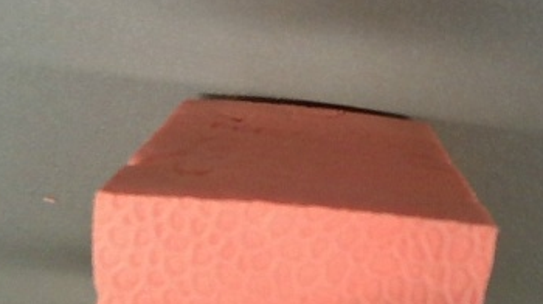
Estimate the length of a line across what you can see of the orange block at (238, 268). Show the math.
True size ≈ 6.2 cm
Endpoints: (93, 268), (491, 268)
Size in the image = 491 - 93 = 398 px
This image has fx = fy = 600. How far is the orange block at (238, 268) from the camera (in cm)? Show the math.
Distance = focal length · true size / size in the image = 600 · 6.2 / 398 = 9.3 cm
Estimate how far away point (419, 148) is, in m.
0.137
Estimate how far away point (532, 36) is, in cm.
14.9
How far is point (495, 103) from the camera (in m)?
0.154
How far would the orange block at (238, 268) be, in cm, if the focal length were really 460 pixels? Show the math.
Distance = focal length · true size / size in the image = 460 · 6.2 / 398 = 7.2 cm
